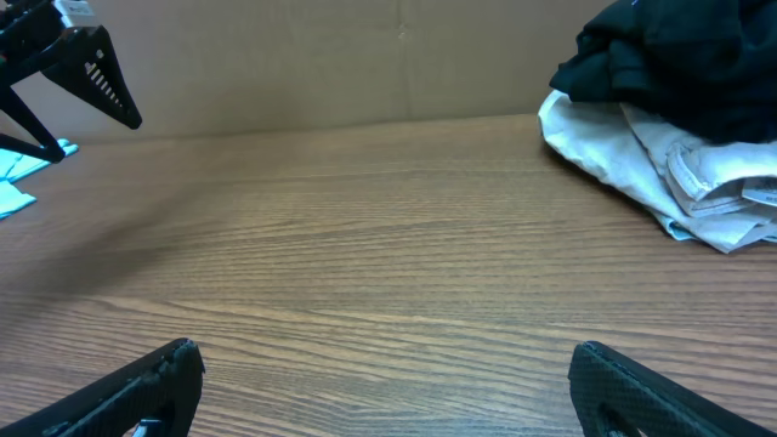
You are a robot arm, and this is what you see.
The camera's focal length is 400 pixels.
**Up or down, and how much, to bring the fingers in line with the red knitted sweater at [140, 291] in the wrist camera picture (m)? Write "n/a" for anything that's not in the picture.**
n/a

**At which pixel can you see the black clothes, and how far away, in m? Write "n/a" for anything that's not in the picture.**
[680, 61], 0.280 metres

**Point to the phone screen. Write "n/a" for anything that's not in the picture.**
n/a

